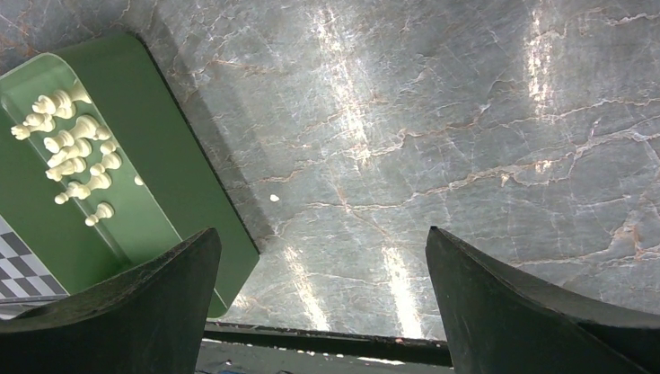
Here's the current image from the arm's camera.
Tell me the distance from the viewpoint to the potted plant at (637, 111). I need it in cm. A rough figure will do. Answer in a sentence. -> I can't find the potted plant in this picture.
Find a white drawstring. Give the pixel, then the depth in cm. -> This photo doesn't show any white drawstring.
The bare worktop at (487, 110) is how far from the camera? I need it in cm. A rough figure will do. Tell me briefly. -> Maybe 21 centimeters.
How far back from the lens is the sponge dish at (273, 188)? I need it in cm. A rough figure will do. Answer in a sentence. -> This image doesn't seem to have a sponge dish in it.
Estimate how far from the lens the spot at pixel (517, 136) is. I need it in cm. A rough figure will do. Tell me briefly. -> Looks like 21 centimeters.
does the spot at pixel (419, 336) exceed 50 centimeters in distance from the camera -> No.
